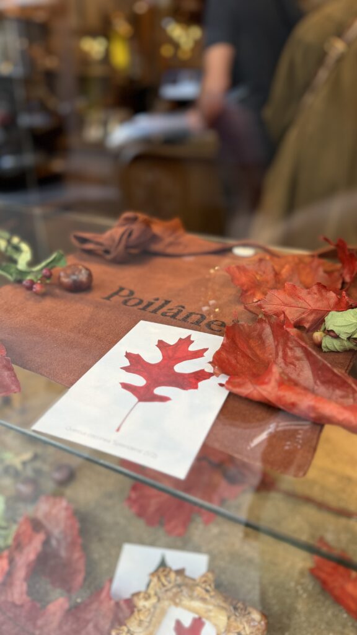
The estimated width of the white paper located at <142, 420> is 9 centimeters.
